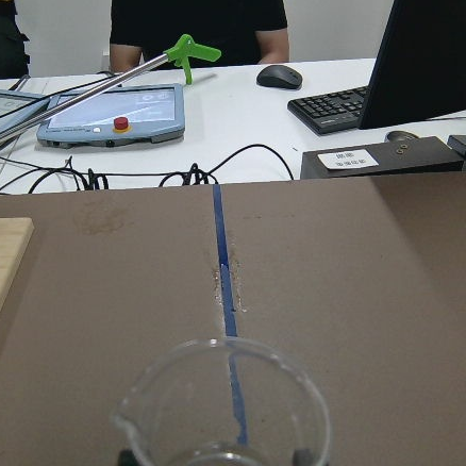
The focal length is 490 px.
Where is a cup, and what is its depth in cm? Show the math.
Location: (232, 404)
Endpoints: (121, 401), (323, 401)
Span in pixels = 323 - 121 = 202 px
Physical span ≈ 16.8 cm
Distance = focal length × physical span / span in pixels = 490 × 16.8 / 202 = 40.8 cm
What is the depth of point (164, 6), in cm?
135.6
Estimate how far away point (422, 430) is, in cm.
38.5
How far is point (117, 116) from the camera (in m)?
1.01
